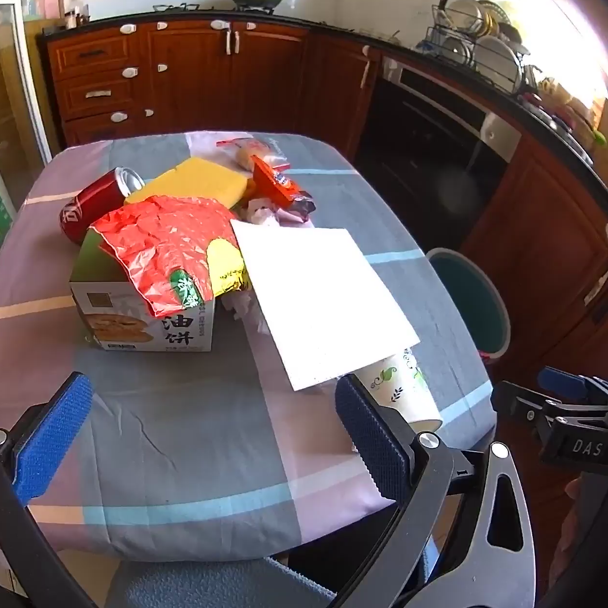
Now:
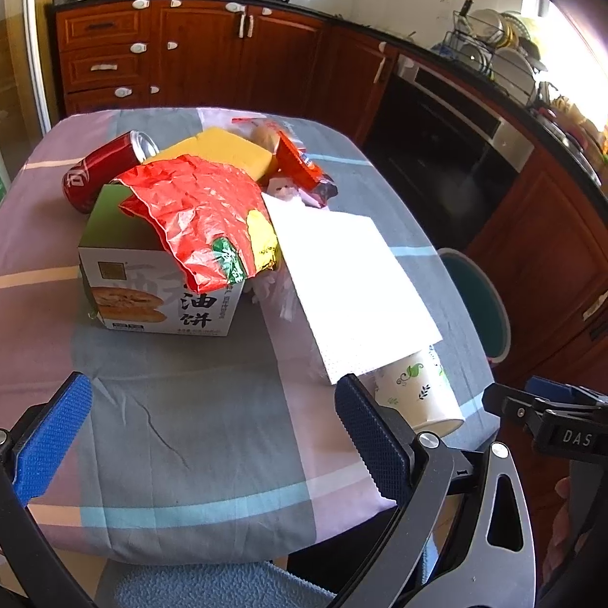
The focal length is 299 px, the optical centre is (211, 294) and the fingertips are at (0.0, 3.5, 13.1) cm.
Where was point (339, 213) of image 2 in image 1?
[313, 229]
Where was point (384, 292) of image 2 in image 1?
[353, 302]
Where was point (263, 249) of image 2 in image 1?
[225, 274]
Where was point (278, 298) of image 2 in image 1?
[255, 314]
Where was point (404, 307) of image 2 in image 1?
[375, 314]
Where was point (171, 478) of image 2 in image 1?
[162, 479]
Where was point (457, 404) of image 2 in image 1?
[436, 405]
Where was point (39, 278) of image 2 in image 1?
[43, 306]
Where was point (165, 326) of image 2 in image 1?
[154, 345]
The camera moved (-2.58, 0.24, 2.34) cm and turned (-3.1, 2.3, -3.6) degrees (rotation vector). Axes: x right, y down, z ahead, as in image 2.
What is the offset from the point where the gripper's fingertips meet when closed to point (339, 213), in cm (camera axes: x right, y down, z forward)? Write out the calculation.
Same point in image 1: (313, 229)
Lens distortion: too large to triangulate
Depth ≈ 23.6 cm
Right of the camera ≈ 11.0 cm
Down from the camera ≈ -7.0 cm
From the fingertips = (right, down, depth) - fingertips = (11.0, -7.0, 23.6) - (0.0, 3.5, 13.1) = (11.0, -10.5, 10.5) cm
Between the fingers? no
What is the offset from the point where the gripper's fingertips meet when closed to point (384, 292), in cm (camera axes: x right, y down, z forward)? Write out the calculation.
Same point in image 1: (353, 302)
Lens distortion: too large to triangulate
Depth ≈ 19.6 cm
Right of the camera ≈ 12.8 cm
Down from the camera ≈ -0.1 cm
From the fingertips = (right, down, depth) - fingertips = (12.8, -0.1, 19.6) - (0.0, 3.5, 13.1) = (12.8, -3.6, 6.5) cm
Between the fingers? no
